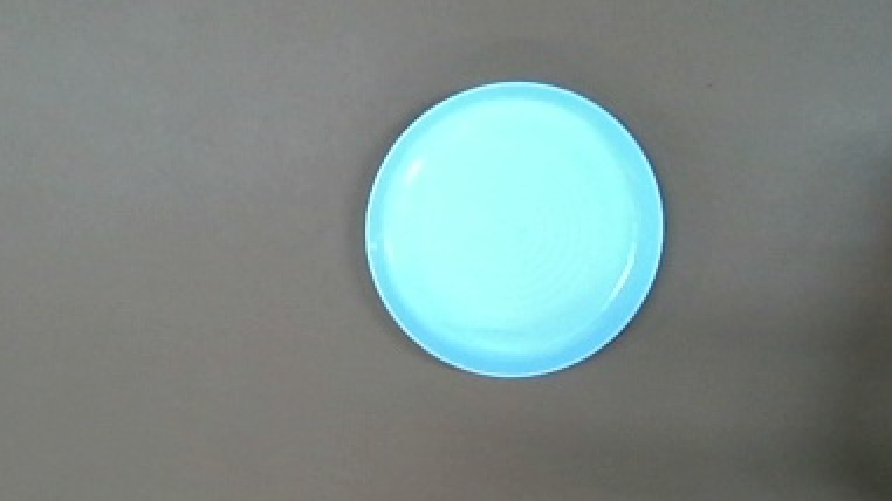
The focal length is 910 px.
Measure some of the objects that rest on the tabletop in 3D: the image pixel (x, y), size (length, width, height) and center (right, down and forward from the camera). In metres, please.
light blue round lid: [513, 228]; [0.181, 0.181, 0.015]; [0.042, -0.012, 0.594] m

